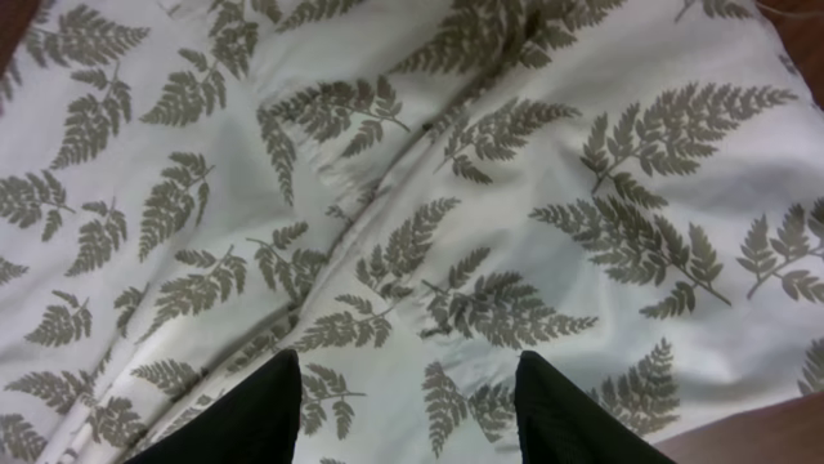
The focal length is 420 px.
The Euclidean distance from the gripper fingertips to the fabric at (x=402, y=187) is 14.9 cm.
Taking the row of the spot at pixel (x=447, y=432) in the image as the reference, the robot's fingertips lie above it.
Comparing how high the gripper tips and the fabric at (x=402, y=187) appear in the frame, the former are lower.
